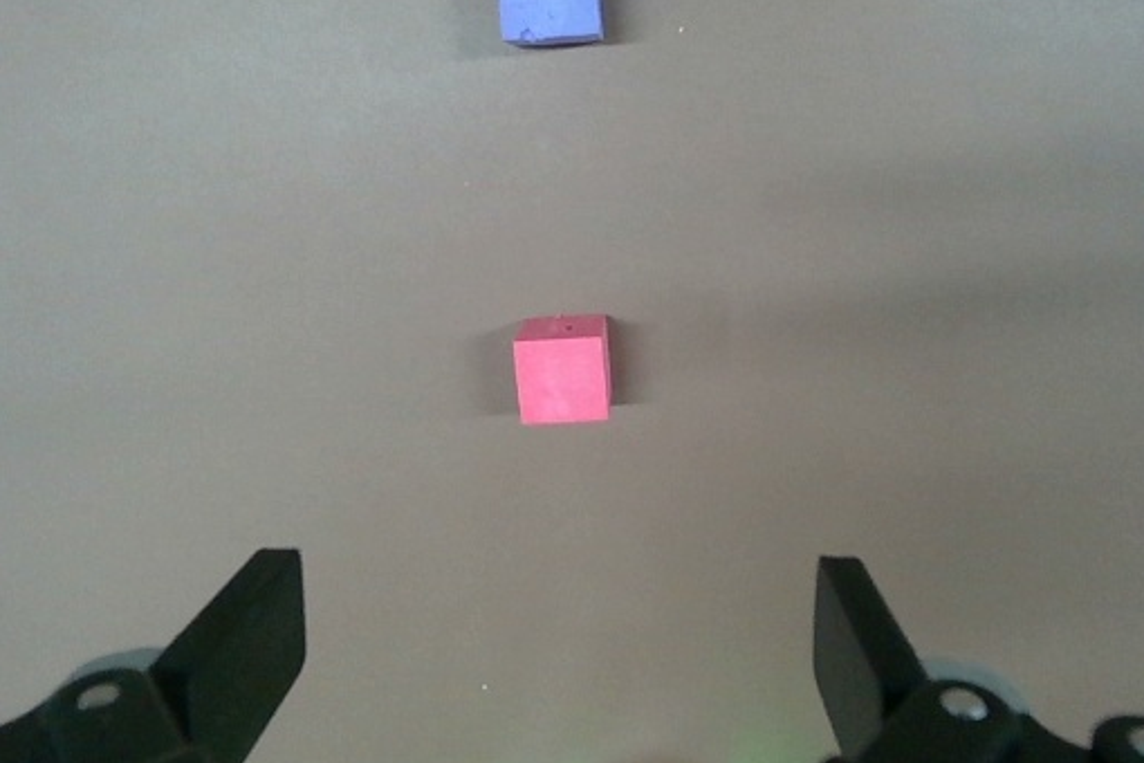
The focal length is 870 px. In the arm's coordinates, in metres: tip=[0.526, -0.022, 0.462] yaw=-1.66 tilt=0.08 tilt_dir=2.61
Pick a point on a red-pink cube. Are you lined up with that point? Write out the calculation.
Red-pink cube: pixel (559, 351)
Spot straight below the gripper: (621, 261)
Offset right in the picture ~ -0.041 m
Offset up in the picture ~ -0.052 m
Picture right, in the arm's axes = (cos(yaw), sin(yaw)) = (cos(-1.66), sin(-1.66)) = (-0.089, -0.996)
Picture up, in the arm's axes = (-sin(yaw), cos(yaw)) = (0.996, -0.089)
Move = offset right * picture right + offset up * picture up = -0.041 * (-0.089, -0.996) + (-0.052) * (0.996, -0.089) = (-0.048, 0.045) m
Target = tip + move = (0.526, -0.022) + (-0.048, 0.045) = (0.478, 0.023) m
Distance to move = sqrt((-0.048)**2 + 0.045**2) = 0.066 m
Lined up (within 0.02 m)? 0.066 >= 0.02, so no
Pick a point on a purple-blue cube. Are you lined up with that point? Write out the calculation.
Purple-blue cube: pixel (550, 7)
Spot straight below the gripper: (621, 261)
Offset right in the picture ~ -0.040 m
Offset up in the picture ~ 0.168 m
Picture right, in the arm's axes = (cos(yaw), sin(yaw)) = (cos(-1.66), sin(-1.66)) = (-0.089, -0.996)
Picture up, in the arm's axes = (-sin(yaw), cos(yaw)) = (0.996, -0.089)
Move = offset right * picture right + offset up * picture up = -0.040 * (-0.089, -0.996) + 0.168 * (0.996, -0.089) = (0.171, 0.025) m
Target = tip + move = (0.526, -0.022) + (0.171, 0.025) = (0.697, 0.003) m
Distance to move = sqrt(0.171**2 + 0.025**2) = 0.173 m
Lined up (within 0.02 m)? 0.173 >= 0.02, so no
